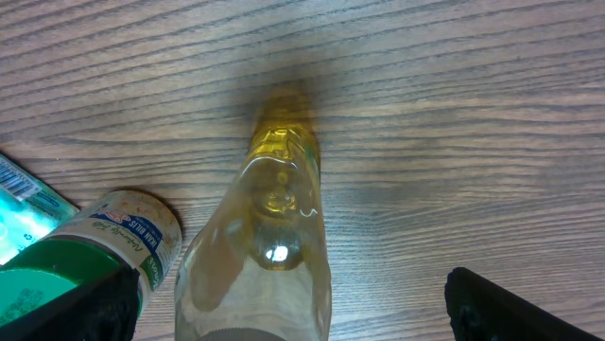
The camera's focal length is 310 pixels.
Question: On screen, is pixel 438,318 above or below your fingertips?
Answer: below

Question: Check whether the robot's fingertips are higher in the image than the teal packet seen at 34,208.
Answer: no

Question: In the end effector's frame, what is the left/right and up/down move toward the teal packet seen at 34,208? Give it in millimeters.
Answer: left by 168; down by 31

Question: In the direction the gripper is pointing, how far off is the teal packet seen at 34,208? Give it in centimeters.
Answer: 9

